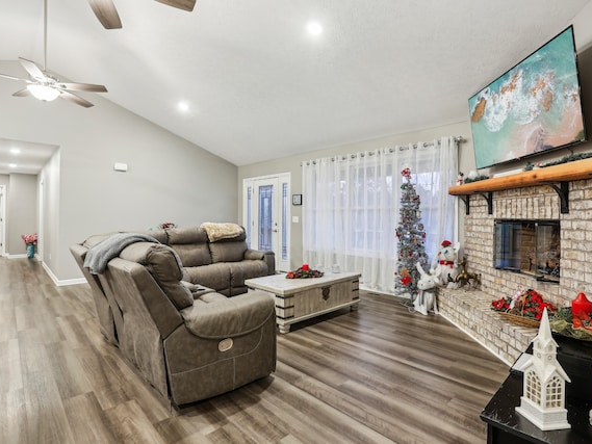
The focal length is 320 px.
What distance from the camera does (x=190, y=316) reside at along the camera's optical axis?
1.81 metres

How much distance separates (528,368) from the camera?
48.2 inches

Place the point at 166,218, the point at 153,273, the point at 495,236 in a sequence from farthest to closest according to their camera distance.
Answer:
the point at 166,218
the point at 495,236
the point at 153,273

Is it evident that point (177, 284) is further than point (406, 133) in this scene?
No

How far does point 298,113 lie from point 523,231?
3.28 metres

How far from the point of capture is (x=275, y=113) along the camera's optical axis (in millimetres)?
4963

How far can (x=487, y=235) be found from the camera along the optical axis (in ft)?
11.0

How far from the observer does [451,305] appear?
3.38m

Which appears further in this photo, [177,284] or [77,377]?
[77,377]

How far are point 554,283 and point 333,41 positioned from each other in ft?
9.81

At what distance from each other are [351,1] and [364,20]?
225mm

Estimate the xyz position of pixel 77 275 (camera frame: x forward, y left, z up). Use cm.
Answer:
(543, 369, -90)

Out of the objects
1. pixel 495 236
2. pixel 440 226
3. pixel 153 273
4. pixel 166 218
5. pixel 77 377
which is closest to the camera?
pixel 153 273

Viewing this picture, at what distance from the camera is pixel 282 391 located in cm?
204

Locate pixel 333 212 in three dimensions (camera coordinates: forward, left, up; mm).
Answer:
(5374, -639, 159)

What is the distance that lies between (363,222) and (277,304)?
2292 mm

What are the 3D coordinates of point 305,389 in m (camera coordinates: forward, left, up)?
(2.07, -0.06, -1.09)

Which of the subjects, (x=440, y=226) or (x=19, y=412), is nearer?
(x=19, y=412)

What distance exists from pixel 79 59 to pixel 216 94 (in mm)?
2099

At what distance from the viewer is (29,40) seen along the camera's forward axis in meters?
4.40

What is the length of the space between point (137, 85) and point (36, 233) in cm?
656

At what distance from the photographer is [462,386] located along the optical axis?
208 cm

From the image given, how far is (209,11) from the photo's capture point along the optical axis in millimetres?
3244
